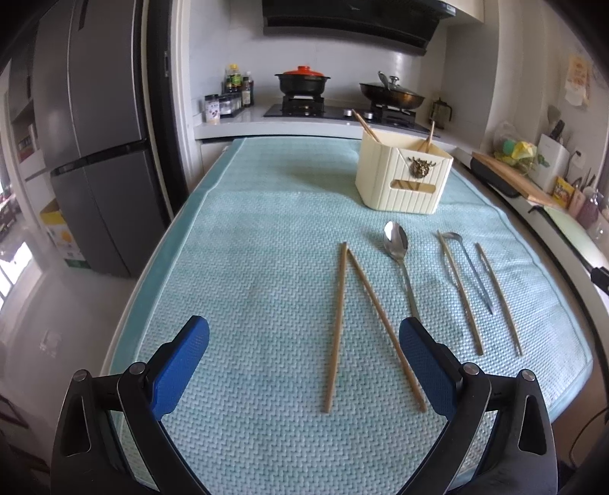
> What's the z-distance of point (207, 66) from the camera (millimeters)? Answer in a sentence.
Measured from the camera, point (207, 66) is 698 mm away.
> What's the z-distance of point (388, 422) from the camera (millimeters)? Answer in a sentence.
Measured from the camera, point (388, 422) is 161 mm away.
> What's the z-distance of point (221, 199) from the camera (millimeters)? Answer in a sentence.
Measured from the camera, point (221, 199) is 418 mm away.
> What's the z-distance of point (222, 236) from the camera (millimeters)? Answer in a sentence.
Measured from the camera, point (222, 236) is 351 mm away.
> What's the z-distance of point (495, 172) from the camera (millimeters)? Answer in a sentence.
Measured from the camera, point (495, 172) is 549 mm away.
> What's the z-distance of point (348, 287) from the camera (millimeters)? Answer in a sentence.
Measured from the camera, point (348, 287) is 285 mm away.
